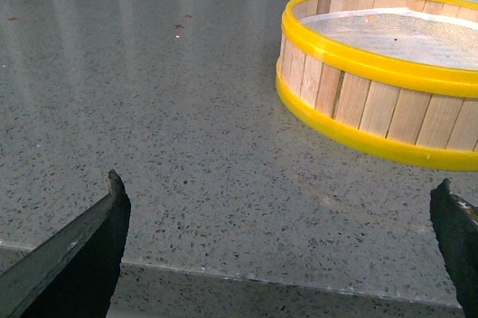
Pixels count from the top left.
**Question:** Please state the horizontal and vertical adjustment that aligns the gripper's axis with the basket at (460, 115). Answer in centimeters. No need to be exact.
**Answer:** 12 centimeters to the right, 3 centimeters down

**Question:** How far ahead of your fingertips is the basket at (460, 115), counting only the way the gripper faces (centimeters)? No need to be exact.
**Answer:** About 11 centimeters

